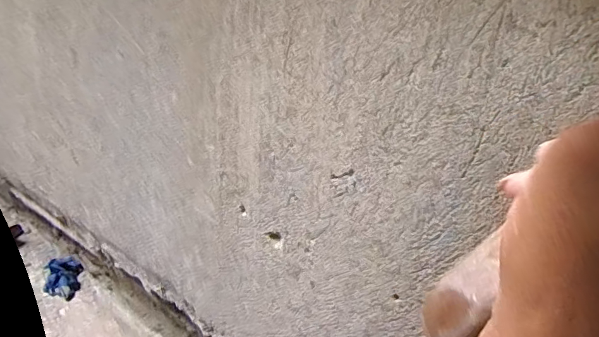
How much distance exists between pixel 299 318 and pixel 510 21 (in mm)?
419

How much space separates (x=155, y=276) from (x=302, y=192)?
1.411ft

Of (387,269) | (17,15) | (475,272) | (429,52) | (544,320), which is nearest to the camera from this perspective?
(544,320)

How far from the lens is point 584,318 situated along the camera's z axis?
123 mm

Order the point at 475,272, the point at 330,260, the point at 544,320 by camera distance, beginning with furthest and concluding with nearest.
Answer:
1. the point at 330,260
2. the point at 475,272
3. the point at 544,320

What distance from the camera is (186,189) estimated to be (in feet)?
2.064

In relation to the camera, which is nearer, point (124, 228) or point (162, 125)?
point (162, 125)

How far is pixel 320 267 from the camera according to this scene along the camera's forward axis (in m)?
0.513

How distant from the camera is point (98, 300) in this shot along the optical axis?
0.976 metres

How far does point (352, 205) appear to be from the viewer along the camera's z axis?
453 millimetres

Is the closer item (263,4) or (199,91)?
(263,4)

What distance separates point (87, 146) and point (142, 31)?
1.000ft

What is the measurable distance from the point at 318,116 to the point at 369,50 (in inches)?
3.47

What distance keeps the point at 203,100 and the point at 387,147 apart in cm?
24.9

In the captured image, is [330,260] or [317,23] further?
[330,260]

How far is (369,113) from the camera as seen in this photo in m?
0.405

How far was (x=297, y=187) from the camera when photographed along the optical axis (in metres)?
0.492

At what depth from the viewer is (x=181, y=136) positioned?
594 mm

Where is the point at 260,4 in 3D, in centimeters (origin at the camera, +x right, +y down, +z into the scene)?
(-4.0, -16.5, 44.0)

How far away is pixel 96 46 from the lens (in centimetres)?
65.5

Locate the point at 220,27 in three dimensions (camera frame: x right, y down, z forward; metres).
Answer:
(-0.087, -0.155, 0.483)

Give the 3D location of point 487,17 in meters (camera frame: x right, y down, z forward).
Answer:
(0.136, -0.109, 0.317)

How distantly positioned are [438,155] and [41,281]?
0.989m
